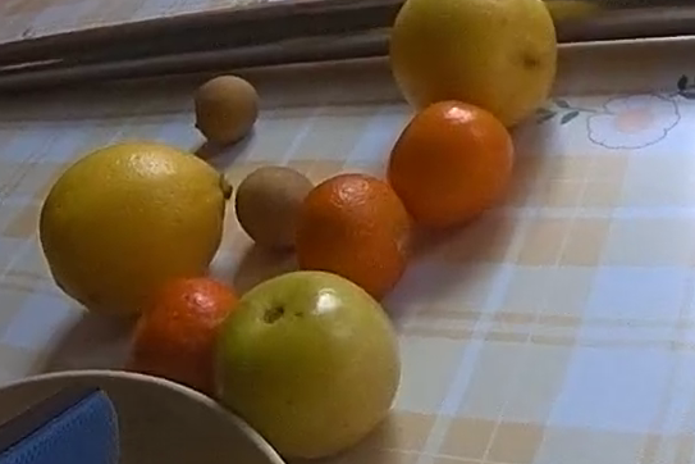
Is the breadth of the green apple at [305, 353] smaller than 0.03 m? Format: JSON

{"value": false}

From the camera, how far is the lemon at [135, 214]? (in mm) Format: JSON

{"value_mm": 287}

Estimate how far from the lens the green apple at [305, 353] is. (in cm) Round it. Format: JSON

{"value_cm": 22}

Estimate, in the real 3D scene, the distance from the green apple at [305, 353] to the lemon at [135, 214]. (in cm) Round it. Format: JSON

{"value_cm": 9}

